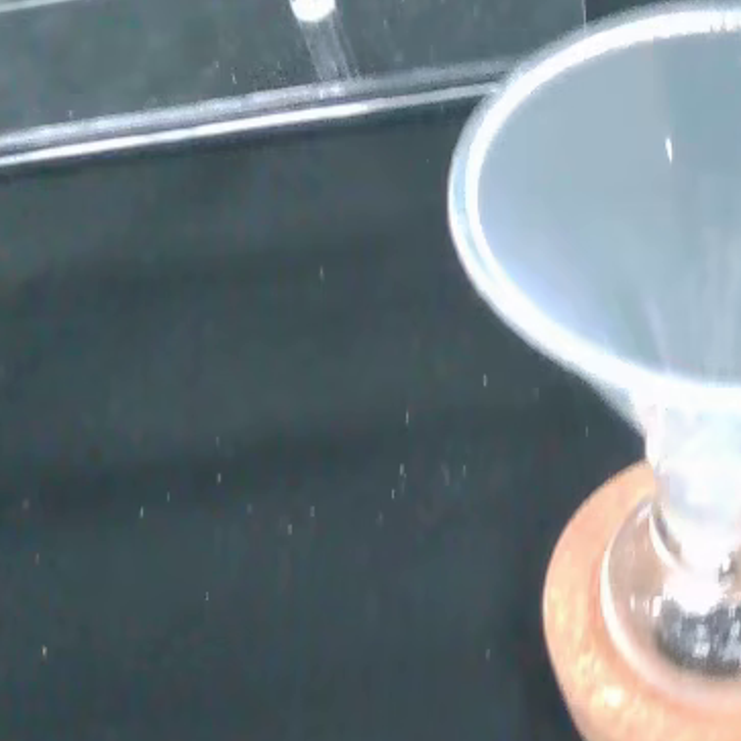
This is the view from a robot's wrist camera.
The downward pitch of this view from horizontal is 51 deg.
